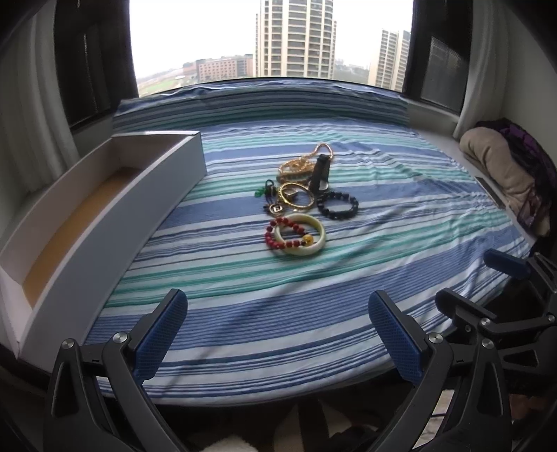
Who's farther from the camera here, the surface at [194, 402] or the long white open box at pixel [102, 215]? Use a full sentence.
Between the surface at [194, 402] and the long white open box at pixel [102, 215], the one lying at greater depth is the long white open box at pixel [102, 215].

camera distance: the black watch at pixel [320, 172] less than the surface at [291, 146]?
yes

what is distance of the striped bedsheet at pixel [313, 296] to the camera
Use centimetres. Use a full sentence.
The camera is separated from the striped bedsheet at pixel [313, 296] by 25.8 centimetres.

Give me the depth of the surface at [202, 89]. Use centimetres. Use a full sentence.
The surface at [202, 89] lies at roughly 59.9 centimetres from the camera.

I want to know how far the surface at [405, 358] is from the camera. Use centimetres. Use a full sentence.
The estimated depth of the surface at [405, 358] from the camera is 6.6 centimetres.

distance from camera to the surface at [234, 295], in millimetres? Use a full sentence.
Looking through the camera, the surface at [234, 295] is about 256 millimetres away.

